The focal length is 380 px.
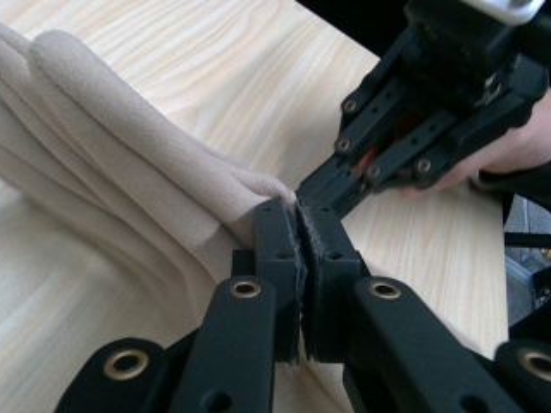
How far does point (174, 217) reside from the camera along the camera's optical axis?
4.53 inches

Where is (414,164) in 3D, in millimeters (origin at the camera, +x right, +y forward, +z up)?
(65, 179, 20)

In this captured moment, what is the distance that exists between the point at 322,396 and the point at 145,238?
0.102 meters

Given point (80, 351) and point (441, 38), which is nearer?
point (80, 351)

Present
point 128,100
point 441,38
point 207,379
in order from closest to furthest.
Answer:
point 207,379 < point 128,100 < point 441,38

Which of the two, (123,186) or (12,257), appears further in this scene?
(12,257)

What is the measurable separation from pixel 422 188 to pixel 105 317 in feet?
0.496

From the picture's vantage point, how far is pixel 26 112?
0.373ft

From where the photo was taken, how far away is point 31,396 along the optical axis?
12.1 cm

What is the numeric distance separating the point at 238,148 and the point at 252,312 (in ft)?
0.564

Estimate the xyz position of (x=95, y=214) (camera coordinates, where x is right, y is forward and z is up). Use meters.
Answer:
(-0.072, 0.145, -0.003)

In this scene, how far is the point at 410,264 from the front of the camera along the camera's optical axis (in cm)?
23.3

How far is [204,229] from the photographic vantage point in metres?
0.116

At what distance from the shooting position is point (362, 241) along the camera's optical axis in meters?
0.226

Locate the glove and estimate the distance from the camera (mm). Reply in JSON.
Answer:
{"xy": [109, 147], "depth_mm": 105}

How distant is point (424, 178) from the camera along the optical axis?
0.174 m

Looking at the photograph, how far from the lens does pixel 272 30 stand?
1.064ft

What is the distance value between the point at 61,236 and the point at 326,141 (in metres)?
0.181
